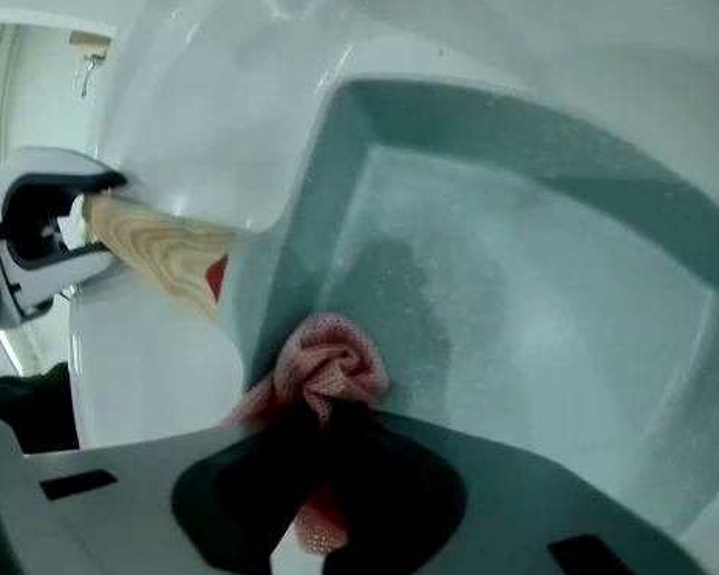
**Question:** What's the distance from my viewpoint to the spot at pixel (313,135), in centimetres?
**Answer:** That's 6.7 cm.

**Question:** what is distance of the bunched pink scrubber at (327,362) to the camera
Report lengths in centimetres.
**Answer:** It's about 10.0 cm away.

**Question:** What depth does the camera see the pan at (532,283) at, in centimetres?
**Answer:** 8.0 cm from the camera.

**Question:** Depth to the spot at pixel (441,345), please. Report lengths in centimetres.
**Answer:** About 9.2 cm.

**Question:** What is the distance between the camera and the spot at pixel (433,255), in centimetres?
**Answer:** It's 9.2 cm away.

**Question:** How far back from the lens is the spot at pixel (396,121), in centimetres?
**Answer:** About 7.7 cm from the camera.

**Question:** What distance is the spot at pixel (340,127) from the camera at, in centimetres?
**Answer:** It's about 7.3 cm away.

